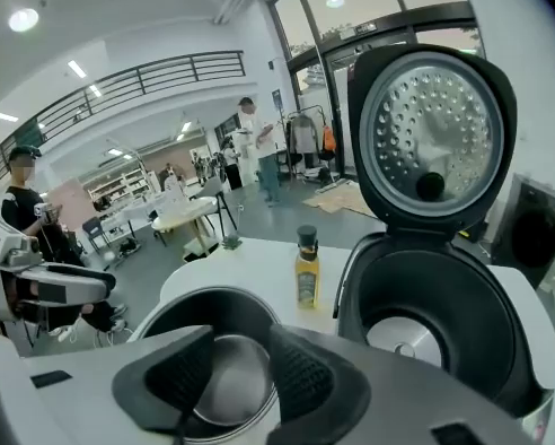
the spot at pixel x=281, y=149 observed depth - 399 centimeters
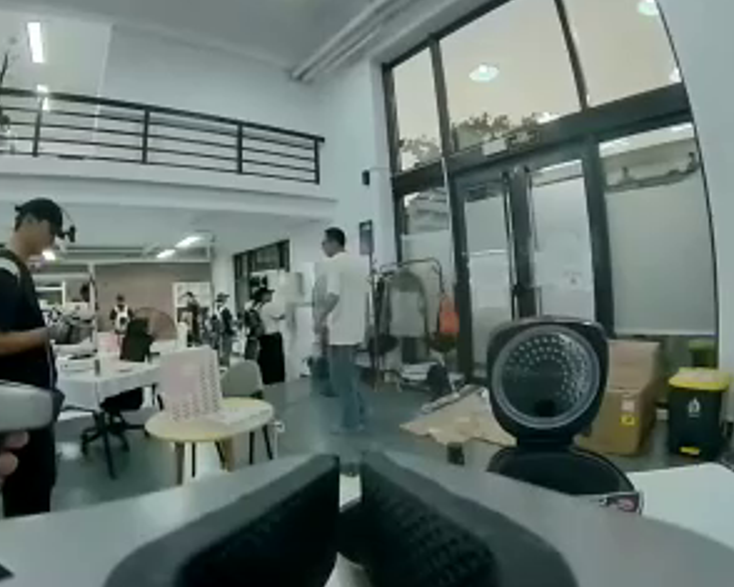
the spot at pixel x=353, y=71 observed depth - 490 centimeters
